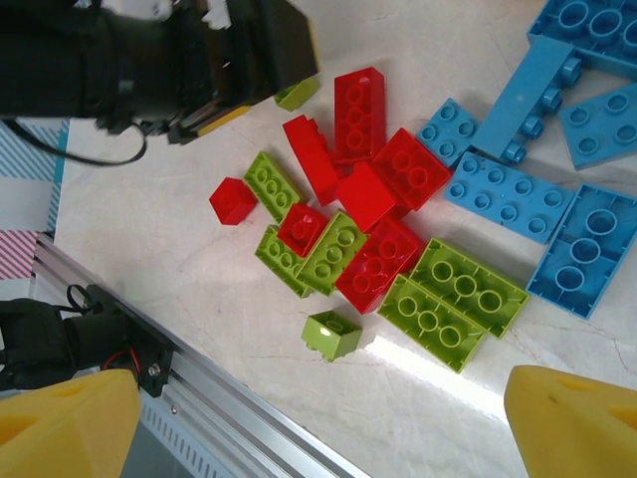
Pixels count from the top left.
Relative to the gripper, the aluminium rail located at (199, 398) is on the left.
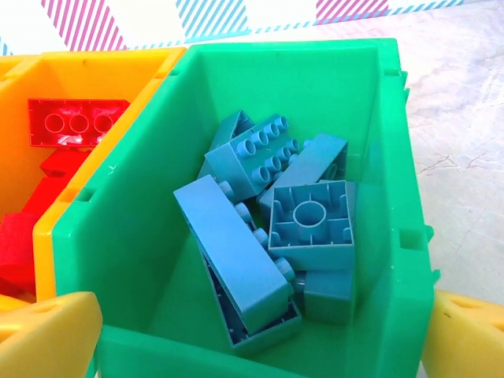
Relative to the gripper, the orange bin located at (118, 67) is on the left.
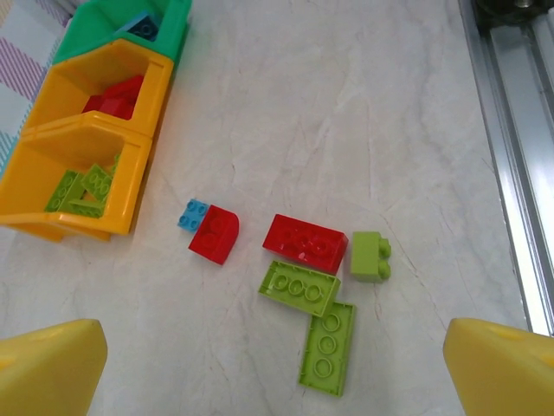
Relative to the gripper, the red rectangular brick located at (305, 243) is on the right.
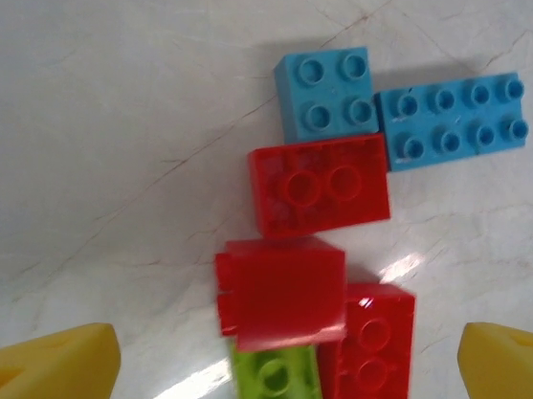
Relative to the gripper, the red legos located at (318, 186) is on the right.
